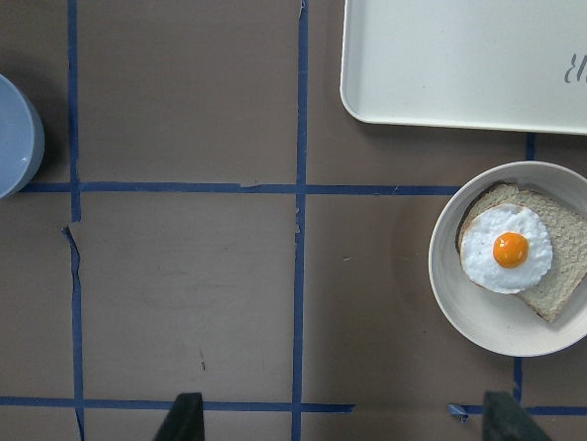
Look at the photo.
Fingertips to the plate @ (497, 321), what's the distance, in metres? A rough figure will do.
0.38 m

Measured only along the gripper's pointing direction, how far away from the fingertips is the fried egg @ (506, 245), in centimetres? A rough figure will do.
30 cm

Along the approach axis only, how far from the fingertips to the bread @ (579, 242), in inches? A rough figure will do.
12 in

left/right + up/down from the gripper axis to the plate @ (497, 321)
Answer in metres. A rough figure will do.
right 0.19 m / down 0.07 m

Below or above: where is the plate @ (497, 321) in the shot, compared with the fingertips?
above

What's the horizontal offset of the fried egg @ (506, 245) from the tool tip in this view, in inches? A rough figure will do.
right 7 in

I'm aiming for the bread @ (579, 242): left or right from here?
right

